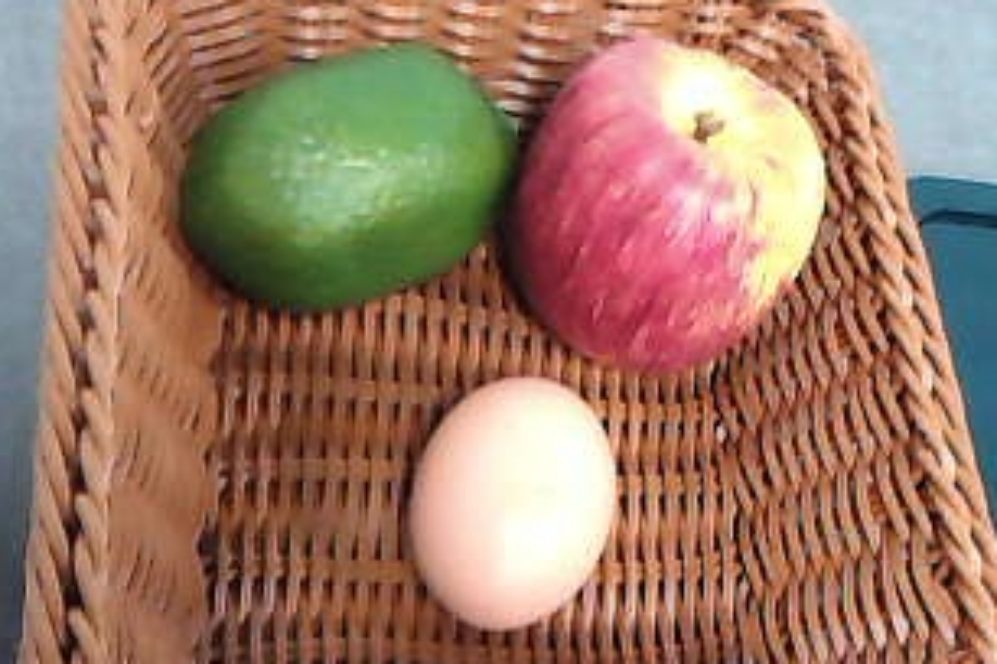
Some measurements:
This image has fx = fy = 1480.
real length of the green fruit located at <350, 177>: 0.078 m
